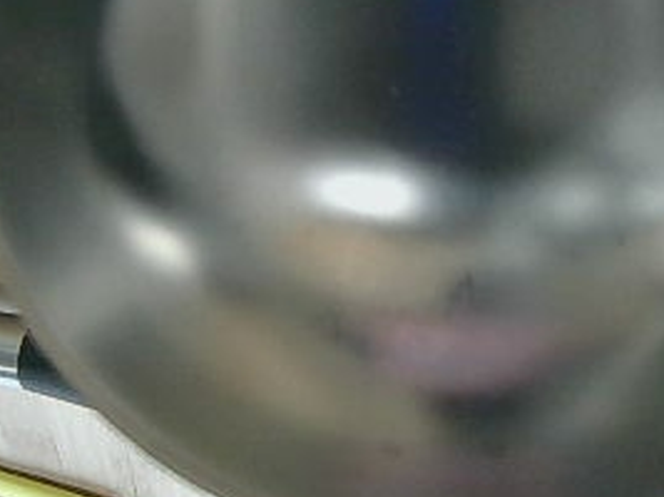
- range to point <222, 391> (mm): 99
- distance camera to point <170, 326> (mm): 102
- point <319, 214> z distance from camera (mm): 102
- measured distance point <622, 118> to point <319, 214> (mm): 30
- point <371, 50> z-depth (mm): 106
- point <451, 93>–point <222, 391> distance (mm): 34
